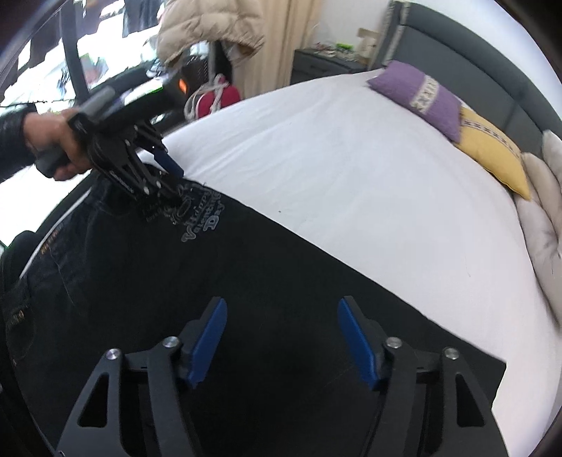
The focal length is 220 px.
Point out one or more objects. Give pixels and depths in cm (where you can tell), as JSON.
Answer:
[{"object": "white bed", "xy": [351, 169], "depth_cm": 31.0}, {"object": "pale printed logo", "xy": [200, 220], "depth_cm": 23.3}, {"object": "yellow pillow", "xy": [492, 155]}, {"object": "purple pillow", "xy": [418, 95], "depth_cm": 53.0}, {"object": "black pants", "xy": [245, 281], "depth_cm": 20.5}]

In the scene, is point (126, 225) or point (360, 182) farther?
point (360, 182)

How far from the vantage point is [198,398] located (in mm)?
146

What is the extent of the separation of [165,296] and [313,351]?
150 mm

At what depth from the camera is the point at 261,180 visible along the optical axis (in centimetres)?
27.4

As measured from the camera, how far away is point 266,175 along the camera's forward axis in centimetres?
27.9

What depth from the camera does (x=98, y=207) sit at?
22.4 centimetres

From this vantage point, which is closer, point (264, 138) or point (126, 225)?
point (126, 225)

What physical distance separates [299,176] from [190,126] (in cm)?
22.8

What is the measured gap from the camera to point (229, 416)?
0.141 m

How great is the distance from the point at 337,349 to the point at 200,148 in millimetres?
323

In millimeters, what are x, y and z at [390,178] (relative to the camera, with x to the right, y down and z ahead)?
(179, -106, 316)

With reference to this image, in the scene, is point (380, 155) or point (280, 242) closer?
point (280, 242)

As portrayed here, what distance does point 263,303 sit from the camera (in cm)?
19.7

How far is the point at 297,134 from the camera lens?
340mm

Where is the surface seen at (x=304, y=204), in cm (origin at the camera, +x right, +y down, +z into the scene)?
(2.8, -4.7, 26.3)

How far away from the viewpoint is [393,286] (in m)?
0.222

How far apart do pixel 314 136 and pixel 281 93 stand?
0.669ft
